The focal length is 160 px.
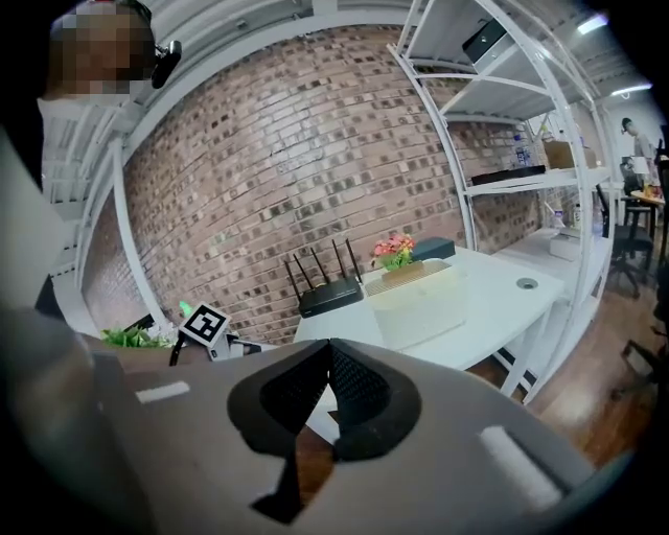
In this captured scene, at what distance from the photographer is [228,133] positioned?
61.7cm

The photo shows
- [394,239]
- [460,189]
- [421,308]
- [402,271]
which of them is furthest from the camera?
[460,189]

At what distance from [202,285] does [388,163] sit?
1278 mm

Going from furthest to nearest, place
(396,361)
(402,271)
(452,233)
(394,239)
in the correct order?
(452,233) > (394,239) > (402,271) > (396,361)

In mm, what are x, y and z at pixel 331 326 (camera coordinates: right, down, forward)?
(-1, 198, 482)

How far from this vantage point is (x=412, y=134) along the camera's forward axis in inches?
23.66

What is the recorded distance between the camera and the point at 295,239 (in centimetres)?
76.0

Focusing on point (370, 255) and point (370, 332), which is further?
point (370, 255)

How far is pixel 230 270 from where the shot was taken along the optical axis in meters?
0.811

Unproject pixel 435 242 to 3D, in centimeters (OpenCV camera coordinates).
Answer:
(46.8, -9.6, 64.0)

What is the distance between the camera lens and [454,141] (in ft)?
1.928

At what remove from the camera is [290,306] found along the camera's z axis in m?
0.853

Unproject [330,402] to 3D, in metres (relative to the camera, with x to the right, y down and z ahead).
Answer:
(-0.002, 0.263, 0.243)

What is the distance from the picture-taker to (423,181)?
0.661 meters

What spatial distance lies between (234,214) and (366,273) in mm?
751

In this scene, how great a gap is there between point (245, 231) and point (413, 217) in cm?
85.3

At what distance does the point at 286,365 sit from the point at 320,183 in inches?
29.63

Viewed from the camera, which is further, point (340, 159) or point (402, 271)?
point (340, 159)

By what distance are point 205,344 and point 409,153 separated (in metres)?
0.970

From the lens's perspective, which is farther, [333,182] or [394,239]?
[333,182]

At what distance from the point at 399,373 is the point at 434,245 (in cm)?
71.1

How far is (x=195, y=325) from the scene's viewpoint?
0.615 ft

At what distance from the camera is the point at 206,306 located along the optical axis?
21.7cm
